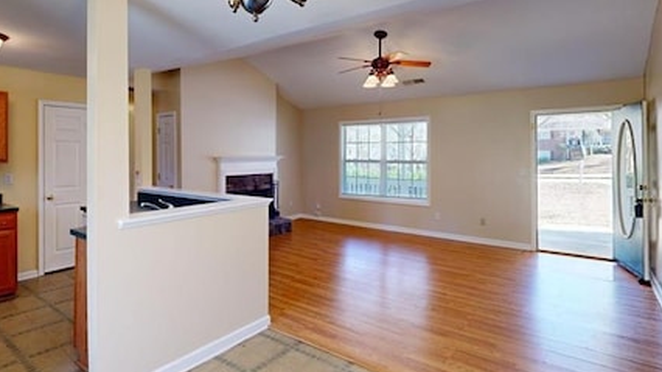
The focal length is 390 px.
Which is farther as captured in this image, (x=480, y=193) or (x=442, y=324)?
(x=480, y=193)

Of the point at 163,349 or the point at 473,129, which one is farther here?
the point at 473,129

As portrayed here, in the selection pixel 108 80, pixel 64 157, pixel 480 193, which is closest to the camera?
pixel 108 80

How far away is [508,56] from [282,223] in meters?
4.30

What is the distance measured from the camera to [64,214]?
4383mm

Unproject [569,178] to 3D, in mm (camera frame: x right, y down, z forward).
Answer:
(4900, -212, 8725)

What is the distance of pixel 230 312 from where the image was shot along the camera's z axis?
2904mm

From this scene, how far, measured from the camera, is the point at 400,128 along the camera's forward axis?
290 inches

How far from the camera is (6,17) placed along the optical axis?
8.11 ft

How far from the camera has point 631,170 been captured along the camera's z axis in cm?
494

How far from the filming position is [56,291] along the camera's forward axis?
3.78 m

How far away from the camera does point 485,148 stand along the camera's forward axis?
6425 mm

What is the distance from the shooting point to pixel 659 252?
4242mm

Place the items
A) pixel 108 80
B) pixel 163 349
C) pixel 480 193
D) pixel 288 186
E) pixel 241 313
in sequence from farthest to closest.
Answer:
pixel 288 186 > pixel 480 193 > pixel 241 313 > pixel 163 349 > pixel 108 80

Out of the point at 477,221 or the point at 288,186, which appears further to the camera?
the point at 288,186

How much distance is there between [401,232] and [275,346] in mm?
4643

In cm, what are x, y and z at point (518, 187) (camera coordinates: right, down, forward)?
(274, -1, 618)

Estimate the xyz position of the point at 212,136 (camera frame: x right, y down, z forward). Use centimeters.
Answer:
(-193, -80, 603)

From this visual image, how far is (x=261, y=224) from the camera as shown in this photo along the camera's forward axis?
3147 millimetres

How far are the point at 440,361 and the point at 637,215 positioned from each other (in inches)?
137

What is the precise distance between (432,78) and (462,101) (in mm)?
761

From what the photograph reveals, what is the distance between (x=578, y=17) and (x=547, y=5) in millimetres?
443

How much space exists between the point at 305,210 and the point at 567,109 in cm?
503
